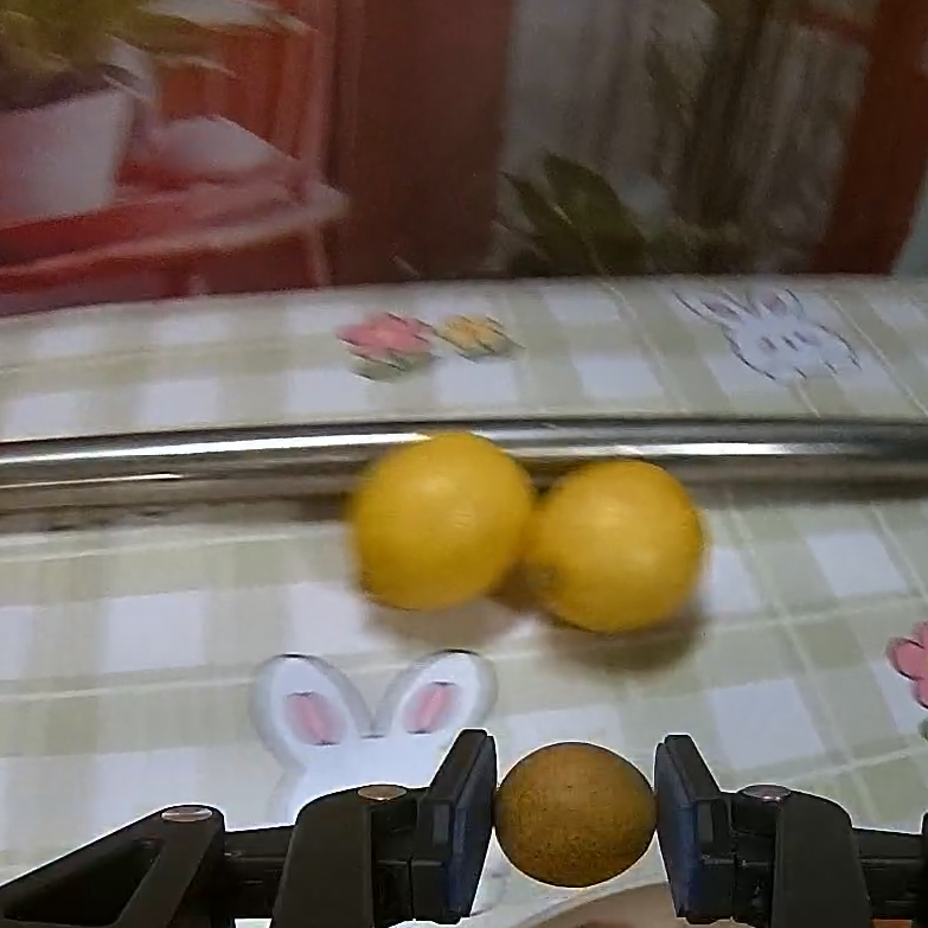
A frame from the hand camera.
How wide does the yellow fruit @ column 439, row 514 measure in centimeters? Answer: 5.7
How far is the small brown fruit @ column 570, row 808 from the printed rabbit @ column 313, row 717 in centimeters? Answer: 14.9
